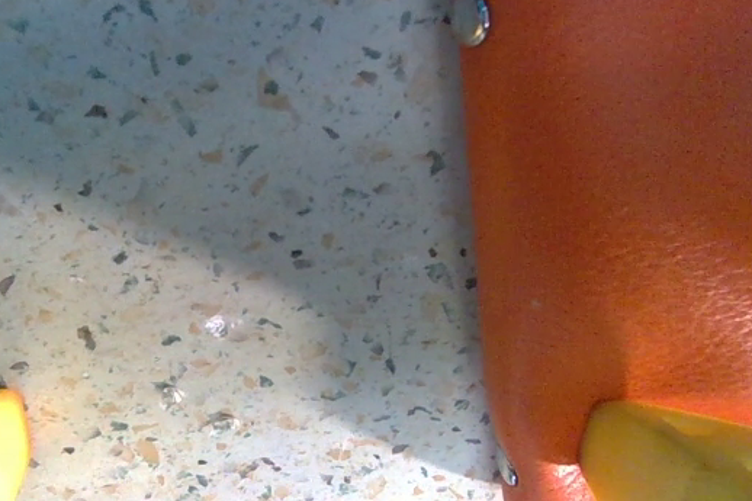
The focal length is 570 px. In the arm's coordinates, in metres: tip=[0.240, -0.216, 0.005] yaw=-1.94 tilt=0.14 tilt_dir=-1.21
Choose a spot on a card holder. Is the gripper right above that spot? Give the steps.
Card holder: pixel (617, 189)
Going straight down, the gripper lands at: (303, 409)
Error right in the picture ≈ 0.039 m
Error up in the picture ≈ 0.043 m
Picture right, in the arm's axes = (cos(yaw), sin(yaw)) = (cos(-1.94), sin(-1.94)) = (-0.361, -0.933)
Picture up, in the arm's axes = (-sin(yaw), cos(yaw)) = (0.933, -0.361)
Move = error right * picture right + error up * picture up = 0.039 * (-0.361, -0.933) + 0.043 * (0.933, -0.361) = (0.026, -0.052) m
New position = tip + move = (0.240, -0.216) + (0.026, -0.052) = (0.266, -0.268) m
Distance to move = sqrt(0.026^2 + (-0.052)^2) = 0.058 m
Lined up (within 0.02 m)? 0.058 >= 0.02, so no
